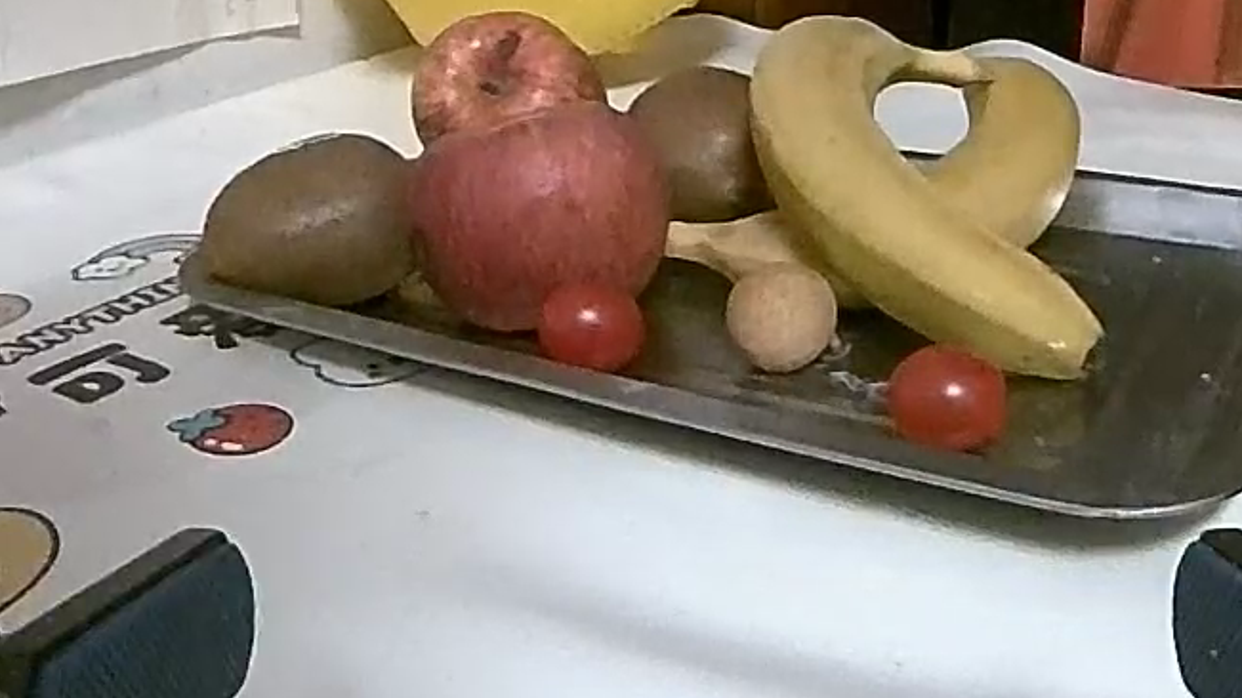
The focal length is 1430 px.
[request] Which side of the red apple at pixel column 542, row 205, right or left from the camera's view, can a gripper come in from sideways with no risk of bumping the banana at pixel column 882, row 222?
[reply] Left
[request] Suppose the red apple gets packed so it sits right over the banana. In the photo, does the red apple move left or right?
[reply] Right
